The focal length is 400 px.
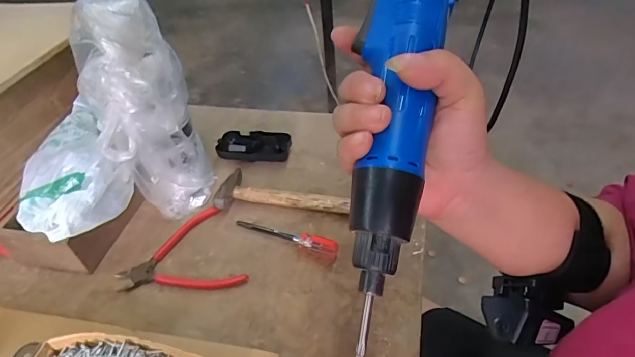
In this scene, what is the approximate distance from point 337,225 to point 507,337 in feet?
0.88

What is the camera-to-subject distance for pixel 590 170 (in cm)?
149.5

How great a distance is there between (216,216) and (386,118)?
371 mm

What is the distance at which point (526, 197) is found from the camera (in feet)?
0.80

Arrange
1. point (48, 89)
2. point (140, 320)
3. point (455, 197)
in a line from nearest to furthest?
point (455, 197) → point (140, 320) → point (48, 89)

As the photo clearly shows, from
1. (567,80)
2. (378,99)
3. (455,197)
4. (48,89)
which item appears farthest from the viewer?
(567,80)

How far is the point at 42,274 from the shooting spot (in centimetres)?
48.2

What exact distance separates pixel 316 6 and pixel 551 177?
1.33 m

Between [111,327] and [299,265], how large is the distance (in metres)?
0.21

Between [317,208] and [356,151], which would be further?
[317,208]

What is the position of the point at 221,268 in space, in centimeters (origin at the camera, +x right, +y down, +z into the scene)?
(-11.3, 10.5, 47.1)

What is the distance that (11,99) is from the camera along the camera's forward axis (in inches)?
18.03

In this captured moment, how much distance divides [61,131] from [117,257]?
165 mm

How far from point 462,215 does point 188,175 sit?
392mm

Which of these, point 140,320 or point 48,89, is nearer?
point 140,320

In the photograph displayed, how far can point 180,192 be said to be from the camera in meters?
0.54

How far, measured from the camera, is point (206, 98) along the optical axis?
2044 millimetres

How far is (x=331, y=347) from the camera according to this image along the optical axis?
394 mm

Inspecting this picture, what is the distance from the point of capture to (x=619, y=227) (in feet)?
0.88

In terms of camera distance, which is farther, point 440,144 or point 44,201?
point 44,201

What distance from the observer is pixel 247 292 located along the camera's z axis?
1.452ft

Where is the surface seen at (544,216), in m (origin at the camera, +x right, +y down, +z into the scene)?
(0.139, 0.024, 0.247)

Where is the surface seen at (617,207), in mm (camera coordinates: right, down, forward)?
(212, 21, 284)
